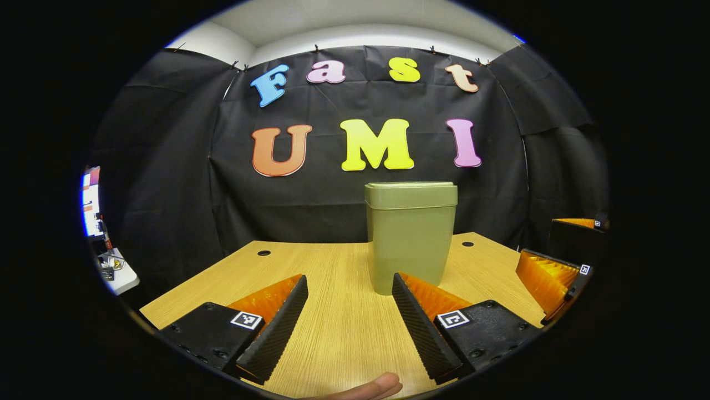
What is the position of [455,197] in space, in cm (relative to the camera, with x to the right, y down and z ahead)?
(19.6, -1.5, 29.9)

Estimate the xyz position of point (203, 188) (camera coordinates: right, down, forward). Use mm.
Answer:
(-715, -89, 625)

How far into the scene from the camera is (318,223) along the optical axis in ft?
2.414

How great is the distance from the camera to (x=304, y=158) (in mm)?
723

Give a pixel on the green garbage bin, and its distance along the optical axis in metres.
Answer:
(411, 236), 0.314 metres

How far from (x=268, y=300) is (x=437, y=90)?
1.126 meters

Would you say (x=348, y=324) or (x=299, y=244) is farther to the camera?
(x=299, y=244)

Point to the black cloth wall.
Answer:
(166, 166)

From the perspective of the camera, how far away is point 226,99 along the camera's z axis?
2.131ft

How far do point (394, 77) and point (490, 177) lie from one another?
2.590ft

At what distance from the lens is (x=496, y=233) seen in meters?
0.690

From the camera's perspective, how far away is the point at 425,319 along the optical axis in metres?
0.074

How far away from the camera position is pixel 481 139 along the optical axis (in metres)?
0.690

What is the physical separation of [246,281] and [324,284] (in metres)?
0.221

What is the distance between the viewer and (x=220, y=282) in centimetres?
34.0

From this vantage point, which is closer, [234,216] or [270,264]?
[270,264]

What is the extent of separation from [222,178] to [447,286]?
0.990 m

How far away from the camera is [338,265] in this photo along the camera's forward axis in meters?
0.511

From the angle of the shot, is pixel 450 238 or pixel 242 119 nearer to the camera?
pixel 450 238
